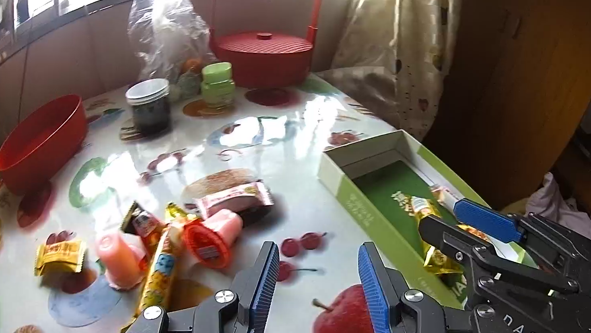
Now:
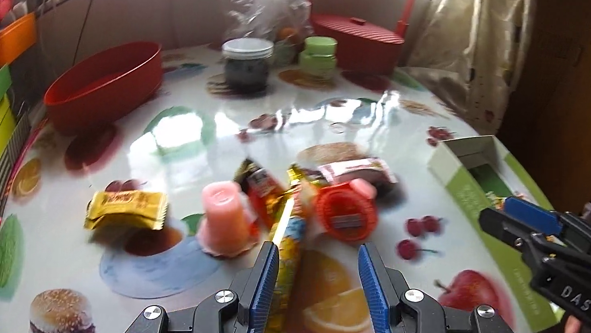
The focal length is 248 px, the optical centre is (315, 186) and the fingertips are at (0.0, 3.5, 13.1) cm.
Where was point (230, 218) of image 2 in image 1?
[117, 259]
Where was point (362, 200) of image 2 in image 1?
[210, 233]
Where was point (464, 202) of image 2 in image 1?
[355, 212]
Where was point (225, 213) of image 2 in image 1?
[111, 256]
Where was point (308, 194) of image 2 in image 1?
[177, 230]
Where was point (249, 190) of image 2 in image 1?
[136, 232]
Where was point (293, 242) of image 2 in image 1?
[161, 275]
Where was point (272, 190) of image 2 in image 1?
[154, 230]
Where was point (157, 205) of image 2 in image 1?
[77, 251]
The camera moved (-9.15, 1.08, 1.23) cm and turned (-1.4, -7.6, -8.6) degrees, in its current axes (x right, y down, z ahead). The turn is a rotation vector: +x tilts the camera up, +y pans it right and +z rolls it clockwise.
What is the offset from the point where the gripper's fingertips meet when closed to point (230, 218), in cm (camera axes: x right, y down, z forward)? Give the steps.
Match in image 1: (117, 259)
Lens distortion: too large to triangulate
Estimated depth ≈ 15.1 cm
Right of the camera ≈ -5.5 cm
Down from the camera ≈ 2.1 cm
Offset = (right, down, depth) − fingertips = (-5.5, 2.1, 15.1) − (0.0, 3.5, 13.1) = (-5.5, -1.4, 2.0) cm
Between the fingers? no
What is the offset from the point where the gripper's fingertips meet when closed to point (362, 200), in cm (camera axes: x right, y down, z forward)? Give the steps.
Match in image 1: (210, 233)
Lens distortion: too large to triangulate
Estimated depth ≈ 16.9 cm
Right of the camera = (x − centre x) × depth ÷ focal length = (362 − 315) × 16.9 ÷ 248 = 3.2 cm
Down from the camera = (y − centre y) × depth ÷ focal length = (200 − 186) × 16.9 ÷ 248 = 1.0 cm
Offset = (right, down, depth) − fingertips = (3.2, 1.0, 16.9) − (0.0, 3.5, 13.1) = (3.2, -2.5, 3.8) cm
Between the fingers? no
